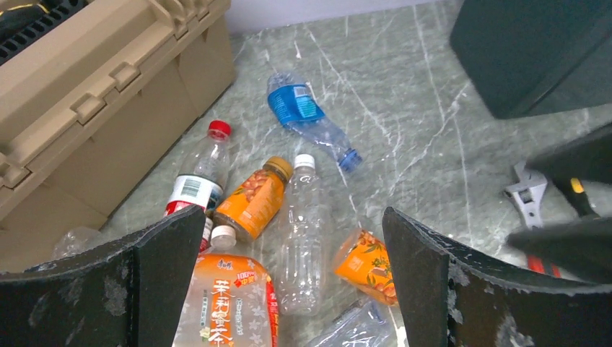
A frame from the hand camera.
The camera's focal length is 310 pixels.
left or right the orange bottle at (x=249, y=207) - Left
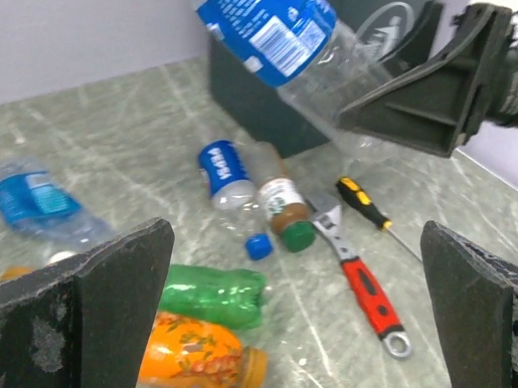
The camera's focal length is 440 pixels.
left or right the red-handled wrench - Right
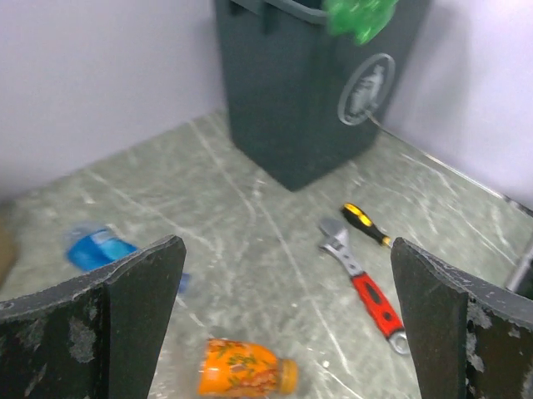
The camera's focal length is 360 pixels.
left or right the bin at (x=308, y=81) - Right
